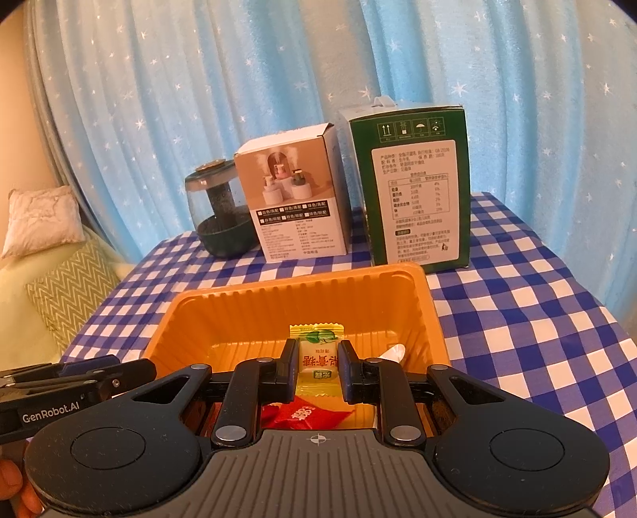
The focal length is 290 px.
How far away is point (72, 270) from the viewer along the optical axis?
900mm

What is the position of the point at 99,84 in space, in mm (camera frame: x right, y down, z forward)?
(-825, -726, 722)

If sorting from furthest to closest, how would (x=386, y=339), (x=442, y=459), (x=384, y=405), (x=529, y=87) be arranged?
(x=529, y=87)
(x=386, y=339)
(x=384, y=405)
(x=442, y=459)

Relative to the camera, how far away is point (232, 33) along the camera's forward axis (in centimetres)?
51.1

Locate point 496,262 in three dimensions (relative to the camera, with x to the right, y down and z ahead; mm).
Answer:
(243, -19, 353)

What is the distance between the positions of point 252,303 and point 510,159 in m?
0.622

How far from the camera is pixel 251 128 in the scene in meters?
0.661

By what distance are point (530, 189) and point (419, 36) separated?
42.0 cm

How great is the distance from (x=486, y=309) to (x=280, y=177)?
31.4 centimetres

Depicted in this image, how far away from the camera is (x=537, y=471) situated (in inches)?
1.42

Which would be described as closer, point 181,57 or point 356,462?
point 356,462

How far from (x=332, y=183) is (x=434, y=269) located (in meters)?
0.177

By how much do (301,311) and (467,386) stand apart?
237mm

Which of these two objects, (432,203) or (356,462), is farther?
(432,203)

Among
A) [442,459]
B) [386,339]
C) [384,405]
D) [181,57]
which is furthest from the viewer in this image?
[181,57]

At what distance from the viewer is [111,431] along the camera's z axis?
48 millimetres

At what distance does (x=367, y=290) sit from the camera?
285 mm

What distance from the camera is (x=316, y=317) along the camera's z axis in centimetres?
30.6

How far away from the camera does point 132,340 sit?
0.380 meters

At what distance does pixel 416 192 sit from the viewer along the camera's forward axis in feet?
1.010

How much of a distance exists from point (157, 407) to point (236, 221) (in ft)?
1.544

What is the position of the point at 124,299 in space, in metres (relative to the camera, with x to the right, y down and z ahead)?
(-0.375, 0.045, 0.492)

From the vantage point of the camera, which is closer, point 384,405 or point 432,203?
point 384,405
